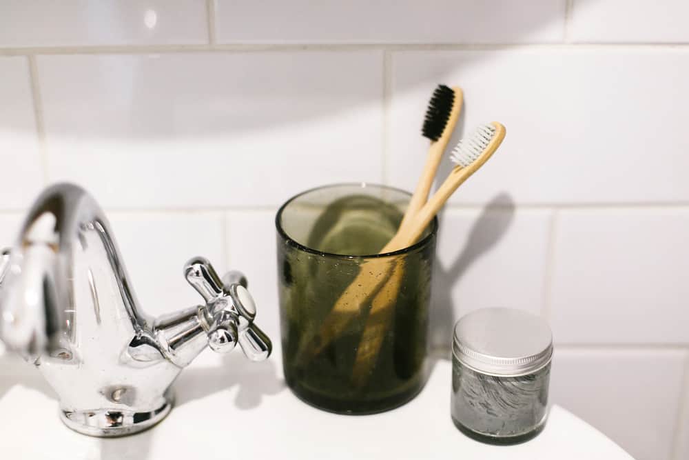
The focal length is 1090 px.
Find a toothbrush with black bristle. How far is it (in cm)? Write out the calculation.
Location: (437, 147)
Opposite edges: (303, 362), (460, 89)
Apparent span = √((460 - 303)² + (362 - 89)²) = 315 px
Actual span ≈ 17.1 cm
Depth = focal length × actual span / apparent span = 1090 × 17.1 / 315 = 59.2 cm
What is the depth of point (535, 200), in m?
0.638
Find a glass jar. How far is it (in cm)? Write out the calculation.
Location: (352, 298)
Opposite edges: (342, 186), (362, 412)
Apparent span = √((362 - 342)² + (412 - 186)²) = 227 px
Actual span ≈ 12.3 cm
Depth = focal length × actual span / apparent span = 1090 × 12.3 / 227 = 59.1 cm
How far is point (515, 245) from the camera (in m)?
0.648
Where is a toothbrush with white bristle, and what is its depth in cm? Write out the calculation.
Location: (414, 231)
Opposite edges: (352, 380), (495, 121)
Apparent span = √((495 - 352)² + (380 - 121)²) = 296 px
Actual span ≈ 15.5 cm
Depth = focal length × actual span / apparent span = 1090 × 15.5 / 296 = 57.1 cm
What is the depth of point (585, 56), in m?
0.605
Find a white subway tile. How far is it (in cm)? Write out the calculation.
Location: (212, 123)
Opposite edges: (47, 129), (380, 121)
Apparent span = √((380 - 47)² + (129 - 121)²) = 333 px
Actual span ≈ 18.8 cm
Depth = focal length × actual span / apparent span = 1090 × 18.8 / 333 = 61.5 cm
